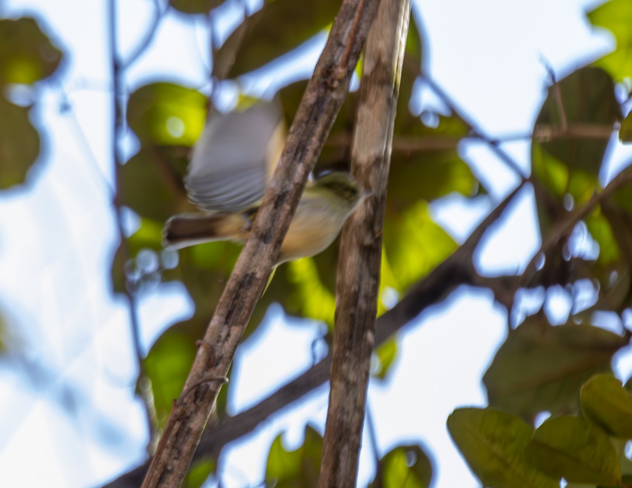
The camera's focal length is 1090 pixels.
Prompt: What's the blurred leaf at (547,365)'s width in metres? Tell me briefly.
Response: The blurred leaf at (547,365) has a width of 0.048 metres.

